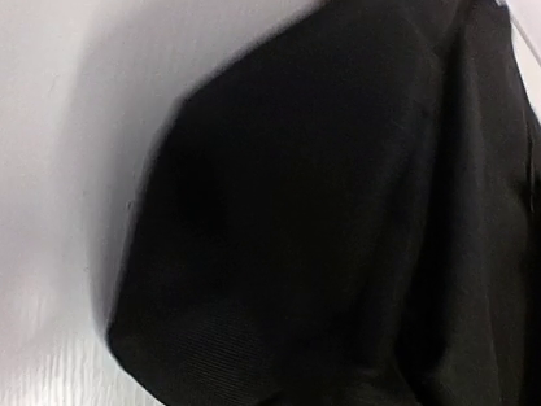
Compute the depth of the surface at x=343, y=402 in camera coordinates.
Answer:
153 mm
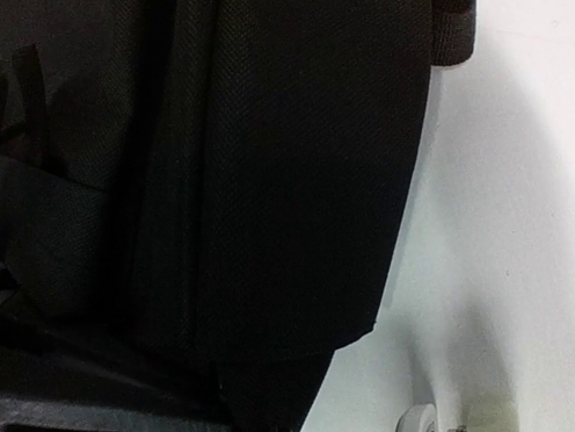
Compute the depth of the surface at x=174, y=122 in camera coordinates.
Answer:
92 mm
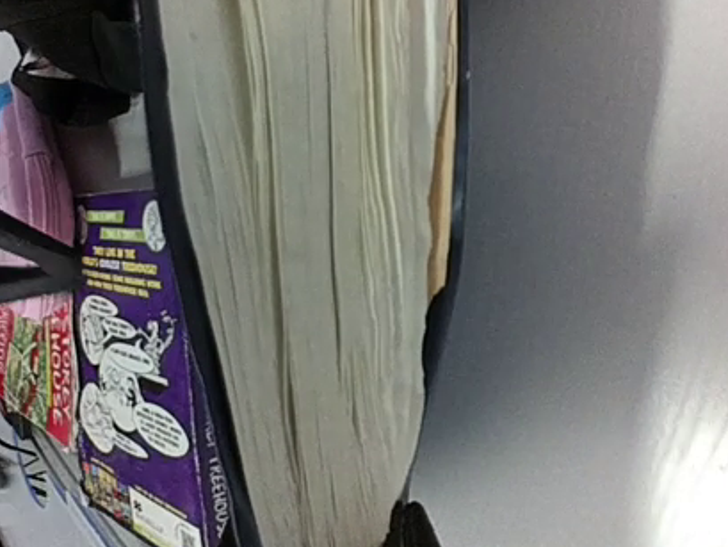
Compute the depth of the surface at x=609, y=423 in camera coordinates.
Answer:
158 mm
